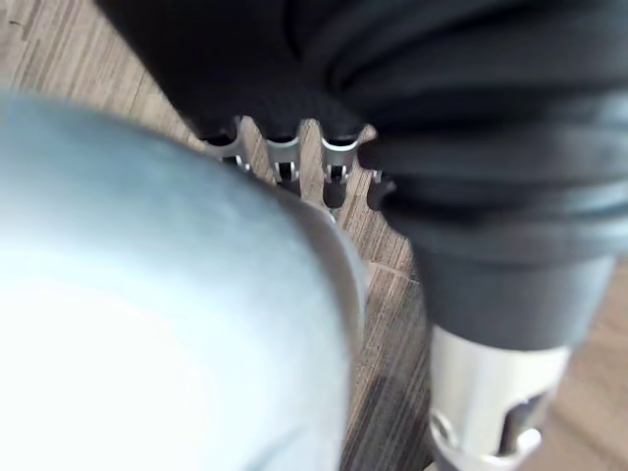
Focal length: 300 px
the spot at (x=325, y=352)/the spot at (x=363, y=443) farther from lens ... the spot at (x=363, y=443)
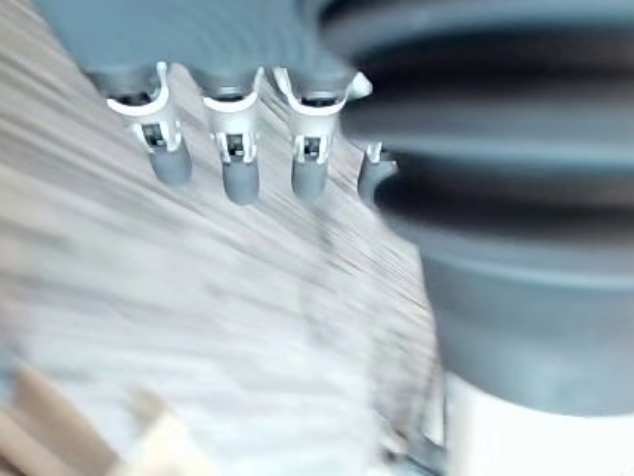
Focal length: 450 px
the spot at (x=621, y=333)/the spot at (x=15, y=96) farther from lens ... the spot at (x=15, y=96)
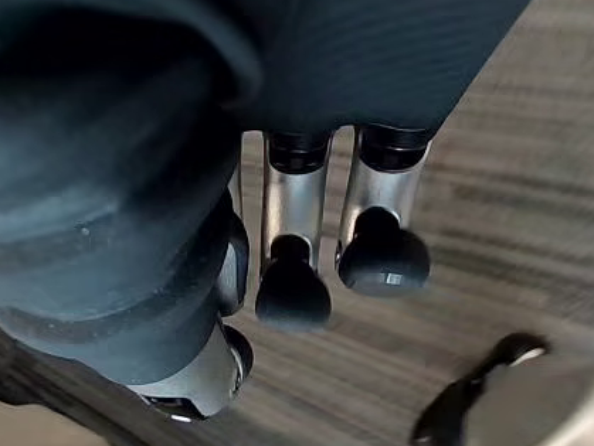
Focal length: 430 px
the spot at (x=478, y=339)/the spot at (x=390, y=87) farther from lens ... the spot at (x=478, y=339)
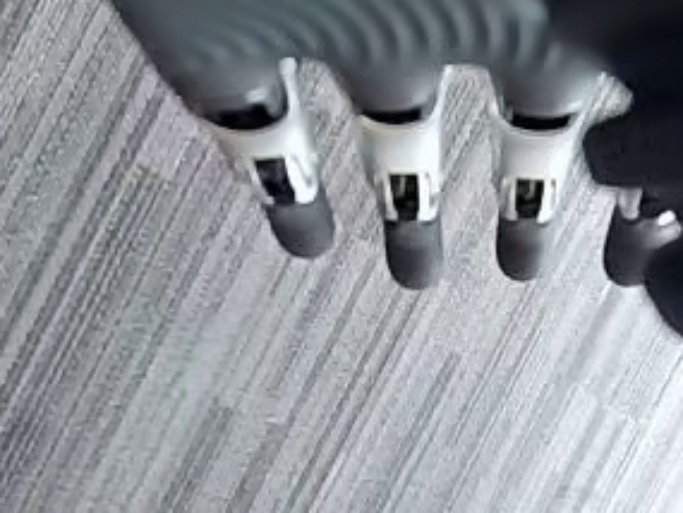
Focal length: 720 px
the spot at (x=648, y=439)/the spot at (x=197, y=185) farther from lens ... the spot at (x=648, y=439)
